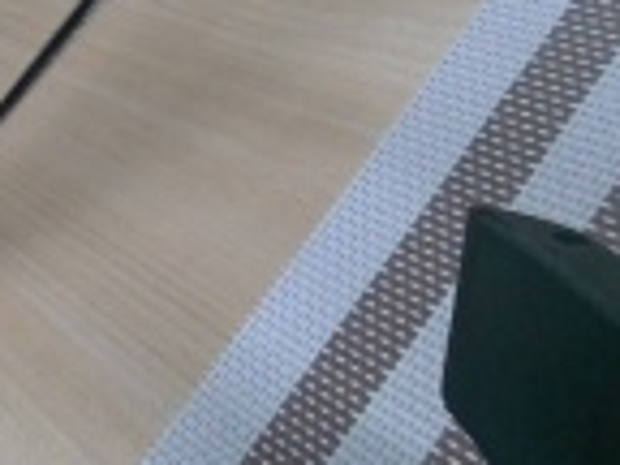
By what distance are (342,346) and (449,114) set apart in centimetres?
4.4

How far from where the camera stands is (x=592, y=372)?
8.3 centimetres

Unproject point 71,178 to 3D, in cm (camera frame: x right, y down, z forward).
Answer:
(-5.0, -1.1, 19.3)

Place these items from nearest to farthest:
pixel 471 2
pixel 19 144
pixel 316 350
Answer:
pixel 316 350 → pixel 471 2 → pixel 19 144

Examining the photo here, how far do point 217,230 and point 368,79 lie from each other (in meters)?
0.04

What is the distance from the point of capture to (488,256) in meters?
0.10

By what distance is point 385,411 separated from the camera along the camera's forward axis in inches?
5.72

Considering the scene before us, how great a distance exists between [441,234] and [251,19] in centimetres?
6.7

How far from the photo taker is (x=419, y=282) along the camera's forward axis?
0.15m

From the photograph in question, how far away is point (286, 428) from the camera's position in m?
0.15

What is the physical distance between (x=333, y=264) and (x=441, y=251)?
0.67 inches

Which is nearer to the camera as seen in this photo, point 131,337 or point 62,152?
point 131,337

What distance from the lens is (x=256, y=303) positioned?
0.531ft

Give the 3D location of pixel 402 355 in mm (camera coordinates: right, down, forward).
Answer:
(13, 18, 148)

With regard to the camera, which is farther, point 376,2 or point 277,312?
point 376,2

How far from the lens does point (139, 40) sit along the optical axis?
0.677 feet

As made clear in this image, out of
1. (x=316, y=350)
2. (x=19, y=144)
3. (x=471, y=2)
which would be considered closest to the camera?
(x=316, y=350)

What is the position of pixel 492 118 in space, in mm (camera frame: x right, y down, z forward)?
(28, -19, 164)

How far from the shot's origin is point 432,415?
0.467 feet

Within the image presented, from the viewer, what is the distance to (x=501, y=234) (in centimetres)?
9.6

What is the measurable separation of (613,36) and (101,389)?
4.03 inches

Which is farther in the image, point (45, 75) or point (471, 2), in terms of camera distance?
point (45, 75)

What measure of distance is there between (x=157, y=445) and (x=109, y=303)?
31 mm
